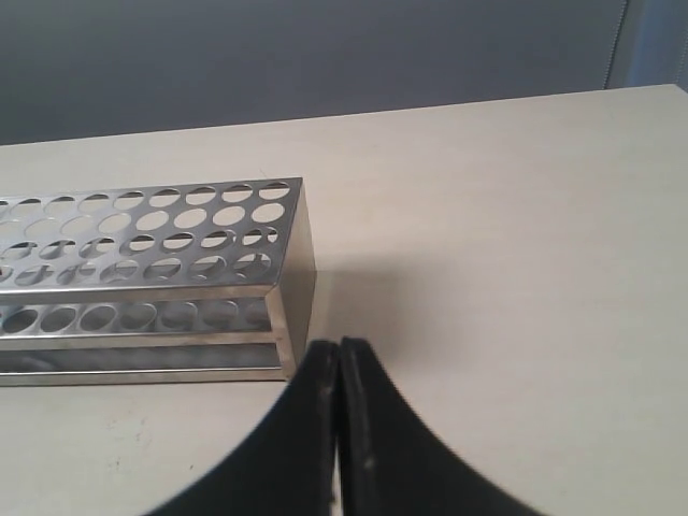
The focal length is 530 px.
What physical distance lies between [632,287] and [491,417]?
0.151 metres

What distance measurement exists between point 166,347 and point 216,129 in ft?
1.266

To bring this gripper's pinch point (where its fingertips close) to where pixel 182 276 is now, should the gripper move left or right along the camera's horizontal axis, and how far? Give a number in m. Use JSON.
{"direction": "left", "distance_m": 0.088}

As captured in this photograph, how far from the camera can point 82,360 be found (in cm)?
34.7

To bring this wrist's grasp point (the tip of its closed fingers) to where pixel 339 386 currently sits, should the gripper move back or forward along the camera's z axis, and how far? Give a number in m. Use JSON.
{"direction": "back", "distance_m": 0.024}

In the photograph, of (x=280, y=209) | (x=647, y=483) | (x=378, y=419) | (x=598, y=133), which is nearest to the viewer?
(x=378, y=419)

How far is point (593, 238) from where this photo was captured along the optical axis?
1.373ft

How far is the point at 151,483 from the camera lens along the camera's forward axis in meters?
0.295

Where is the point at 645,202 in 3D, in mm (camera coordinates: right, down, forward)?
(253, -28, 448)

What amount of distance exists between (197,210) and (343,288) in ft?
0.401

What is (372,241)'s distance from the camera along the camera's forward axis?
446 mm

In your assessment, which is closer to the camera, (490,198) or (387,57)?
(490,198)

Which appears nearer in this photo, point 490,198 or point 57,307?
point 57,307

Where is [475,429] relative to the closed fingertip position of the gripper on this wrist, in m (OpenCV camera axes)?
(0.075, 0.077, 0.179)

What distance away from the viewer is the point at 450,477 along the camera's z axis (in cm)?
6.7

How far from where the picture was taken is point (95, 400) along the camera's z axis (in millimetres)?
346

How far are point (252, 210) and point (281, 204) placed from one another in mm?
19

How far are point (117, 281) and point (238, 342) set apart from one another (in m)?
0.076

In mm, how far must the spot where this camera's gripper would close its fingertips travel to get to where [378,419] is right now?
38

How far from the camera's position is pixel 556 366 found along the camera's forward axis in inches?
12.87

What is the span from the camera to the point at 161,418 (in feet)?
1.076

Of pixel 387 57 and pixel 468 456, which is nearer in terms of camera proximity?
pixel 468 456

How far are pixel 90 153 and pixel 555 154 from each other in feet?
1.727

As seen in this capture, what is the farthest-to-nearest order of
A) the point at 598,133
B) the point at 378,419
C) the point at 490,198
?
the point at 598,133
the point at 490,198
the point at 378,419

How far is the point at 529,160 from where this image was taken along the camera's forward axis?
52.2 centimetres

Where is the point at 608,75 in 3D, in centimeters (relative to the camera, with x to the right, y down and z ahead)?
(42.0, -25.2, 84.3)

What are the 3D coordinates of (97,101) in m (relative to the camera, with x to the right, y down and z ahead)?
(-0.439, -0.240, 0.956)
